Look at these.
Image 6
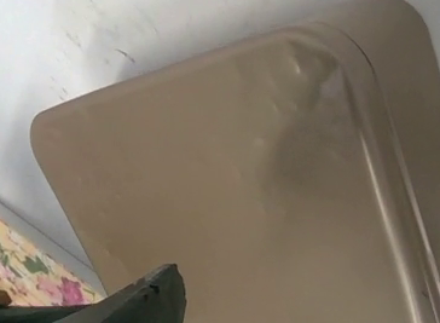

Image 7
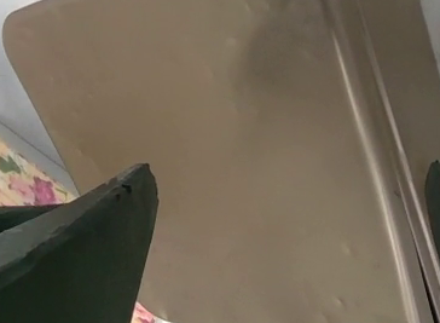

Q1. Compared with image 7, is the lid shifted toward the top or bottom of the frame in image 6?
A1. bottom

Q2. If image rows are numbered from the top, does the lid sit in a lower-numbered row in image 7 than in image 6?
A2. yes

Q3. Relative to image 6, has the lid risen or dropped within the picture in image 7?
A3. risen

